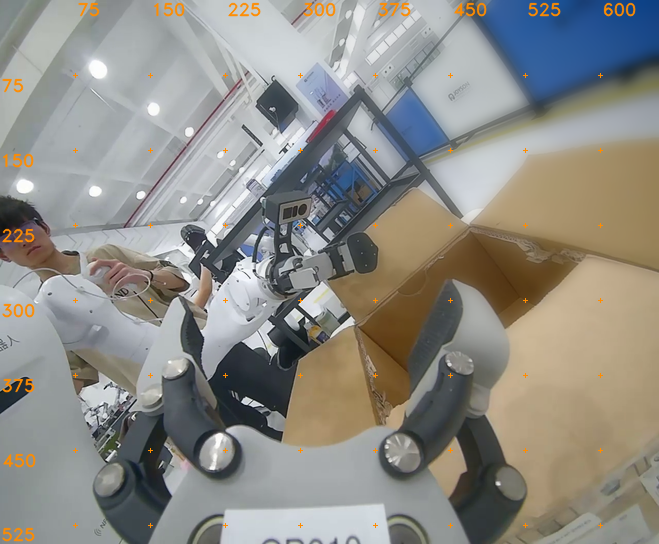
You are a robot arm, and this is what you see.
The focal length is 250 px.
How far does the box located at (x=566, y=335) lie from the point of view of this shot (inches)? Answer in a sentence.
In camera coordinates, the box located at (x=566, y=335) has a depth of 6.4 inches.
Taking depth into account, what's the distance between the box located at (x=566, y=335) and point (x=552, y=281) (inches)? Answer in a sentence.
The 3D distance between the box located at (x=566, y=335) and point (x=552, y=281) comes to 5.6 inches.
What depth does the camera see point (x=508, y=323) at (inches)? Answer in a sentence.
The image puts point (x=508, y=323) at a depth of 14.5 inches.
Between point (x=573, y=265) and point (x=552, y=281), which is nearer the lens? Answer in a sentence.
Between point (x=552, y=281) and point (x=573, y=265), the one more in the foreground is point (x=573, y=265).
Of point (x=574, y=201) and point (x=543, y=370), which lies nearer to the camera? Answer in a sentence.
In this photo, of point (x=574, y=201) and point (x=543, y=370), the one closer to the camera is point (x=543, y=370).
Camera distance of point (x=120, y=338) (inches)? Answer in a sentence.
The z-distance from the camera to point (x=120, y=338) is 19.3 inches.
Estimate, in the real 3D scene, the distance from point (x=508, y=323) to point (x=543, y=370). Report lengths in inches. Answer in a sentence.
Going straight from point (x=508, y=323) to point (x=543, y=370) covers 9.6 inches.
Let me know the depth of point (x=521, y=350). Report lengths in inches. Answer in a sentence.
The image puts point (x=521, y=350) at a depth of 7.2 inches.
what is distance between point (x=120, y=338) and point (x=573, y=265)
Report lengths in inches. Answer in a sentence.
From point (x=120, y=338) to point (x=573, y=265) it is 27.8 inches.
